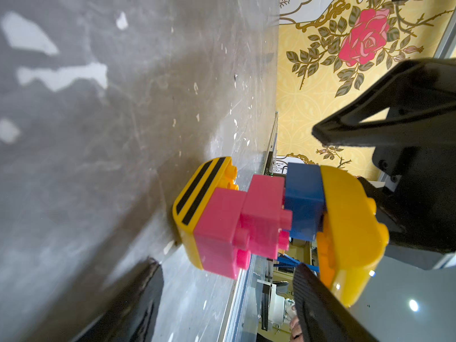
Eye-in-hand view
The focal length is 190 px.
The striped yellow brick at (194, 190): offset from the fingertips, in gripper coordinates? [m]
left 0.02 m, up 0.03 m and forward 0.03 m
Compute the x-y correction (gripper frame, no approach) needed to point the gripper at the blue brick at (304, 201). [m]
right 0.04 m and up 0.03 m
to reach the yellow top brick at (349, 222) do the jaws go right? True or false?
true
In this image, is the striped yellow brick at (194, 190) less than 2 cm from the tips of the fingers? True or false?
false
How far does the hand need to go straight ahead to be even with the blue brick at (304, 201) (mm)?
17 mm
